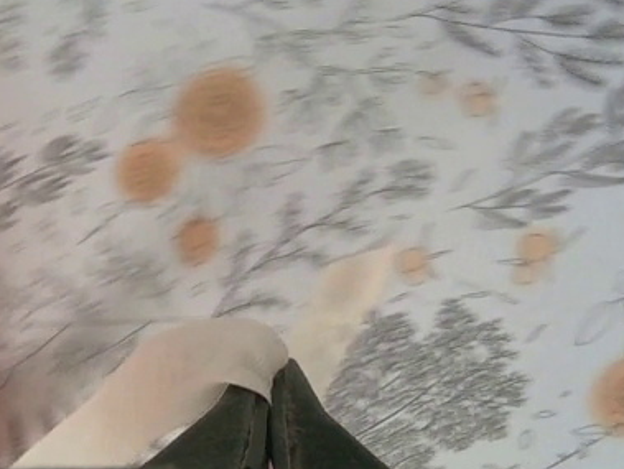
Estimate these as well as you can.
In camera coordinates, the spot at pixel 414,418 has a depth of 261 millimeters.
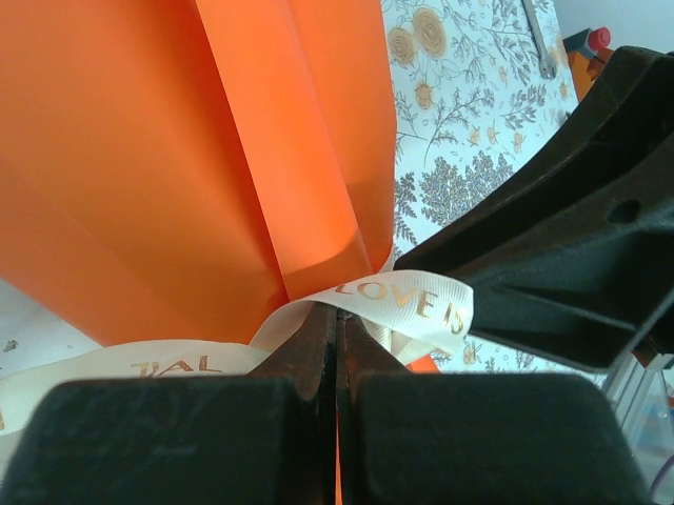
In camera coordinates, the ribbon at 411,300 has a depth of 130 millimeters.
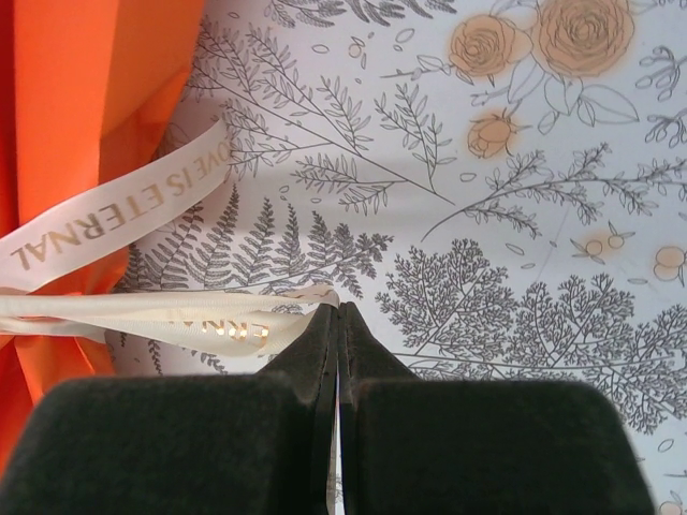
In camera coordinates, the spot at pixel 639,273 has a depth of 182 millimeters.
